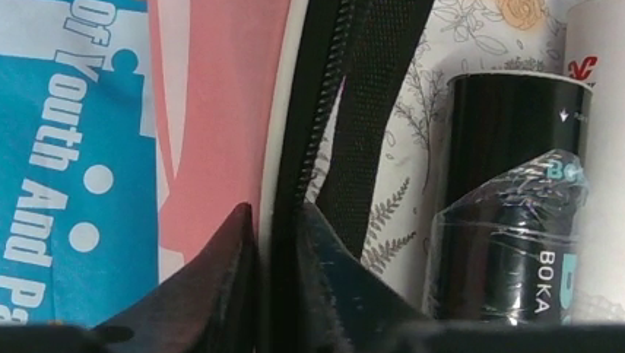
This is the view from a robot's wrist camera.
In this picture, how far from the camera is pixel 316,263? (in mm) Around 105 millimeters.
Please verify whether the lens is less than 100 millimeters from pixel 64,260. no
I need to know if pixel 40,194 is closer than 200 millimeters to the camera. no
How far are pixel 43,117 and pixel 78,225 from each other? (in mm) 47 millimeters
